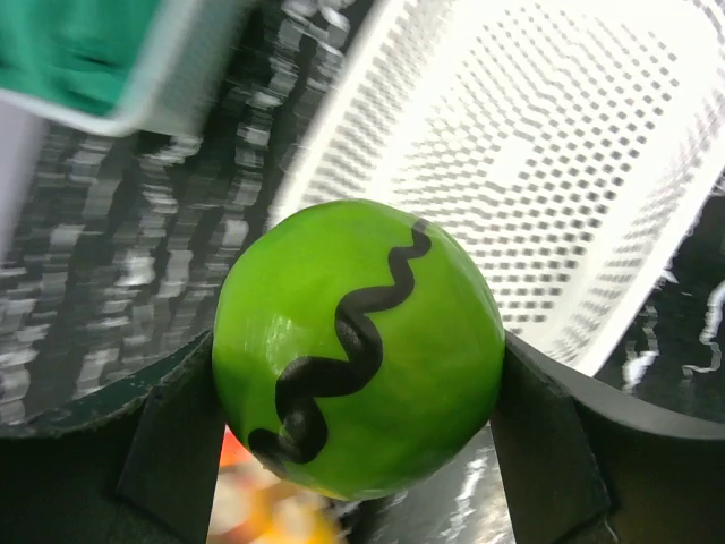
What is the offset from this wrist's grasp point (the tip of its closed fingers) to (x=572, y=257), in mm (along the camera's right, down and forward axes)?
(160, -34, 191)

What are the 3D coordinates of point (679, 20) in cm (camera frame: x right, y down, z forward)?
(23.6, -19.4, 33.2)

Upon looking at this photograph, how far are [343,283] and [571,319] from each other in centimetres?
27.9

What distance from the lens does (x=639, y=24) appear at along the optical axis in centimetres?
34.2

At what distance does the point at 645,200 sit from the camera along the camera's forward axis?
323 millimetres

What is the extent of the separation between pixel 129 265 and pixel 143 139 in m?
0.147

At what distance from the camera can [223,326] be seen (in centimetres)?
11.2

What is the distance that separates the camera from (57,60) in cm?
39.8

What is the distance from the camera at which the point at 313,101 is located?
44.1cm

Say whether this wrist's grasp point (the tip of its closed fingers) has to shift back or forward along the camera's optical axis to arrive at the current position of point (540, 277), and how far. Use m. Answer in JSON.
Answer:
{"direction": "forward", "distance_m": 0.197}

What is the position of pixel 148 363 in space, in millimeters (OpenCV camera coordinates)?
(-232, 92, 470)

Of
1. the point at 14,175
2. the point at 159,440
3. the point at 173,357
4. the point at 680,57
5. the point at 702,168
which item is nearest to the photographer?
the point at 159,440

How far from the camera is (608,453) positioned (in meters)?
0.073

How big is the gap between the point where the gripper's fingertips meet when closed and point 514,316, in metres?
0.233

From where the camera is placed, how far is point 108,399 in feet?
0.277

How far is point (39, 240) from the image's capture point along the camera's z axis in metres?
0.550

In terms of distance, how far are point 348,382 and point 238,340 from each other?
0.030 metres

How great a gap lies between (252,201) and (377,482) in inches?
15.24

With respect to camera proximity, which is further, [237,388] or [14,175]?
[14,175]

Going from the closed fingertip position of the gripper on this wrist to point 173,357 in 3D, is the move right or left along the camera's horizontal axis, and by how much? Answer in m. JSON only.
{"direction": "left", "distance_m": 0.046}

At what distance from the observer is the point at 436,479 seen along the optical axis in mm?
359

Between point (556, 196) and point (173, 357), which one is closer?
point (173, 357)

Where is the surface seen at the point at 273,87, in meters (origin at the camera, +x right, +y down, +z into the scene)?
(-0.097, -0.196, 0.459)

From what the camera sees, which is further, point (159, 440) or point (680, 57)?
point (680, 57)

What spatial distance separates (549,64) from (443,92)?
8.9 cm

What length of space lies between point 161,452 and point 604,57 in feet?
1.332

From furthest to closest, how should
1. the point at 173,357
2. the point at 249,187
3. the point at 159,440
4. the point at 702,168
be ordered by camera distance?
the point at 249,187
the point at 702,168
the point at 173,357
the point at 159,440
